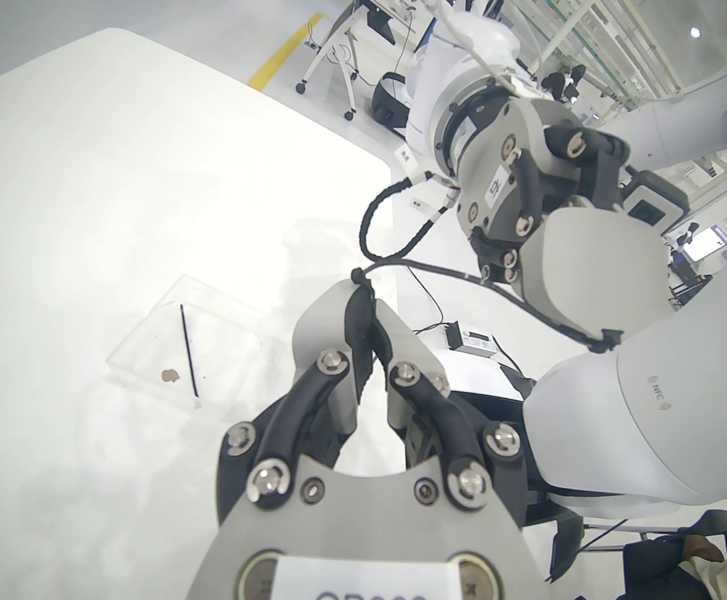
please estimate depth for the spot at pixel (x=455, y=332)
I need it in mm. About 1311 millimeters
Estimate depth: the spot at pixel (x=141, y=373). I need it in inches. About 8.7 inches
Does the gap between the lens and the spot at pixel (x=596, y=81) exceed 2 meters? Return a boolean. True
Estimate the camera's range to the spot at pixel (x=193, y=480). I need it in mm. About 202 millimeters
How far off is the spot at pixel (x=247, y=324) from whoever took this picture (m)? About 0.287 meters
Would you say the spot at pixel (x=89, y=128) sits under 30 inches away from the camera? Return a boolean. True
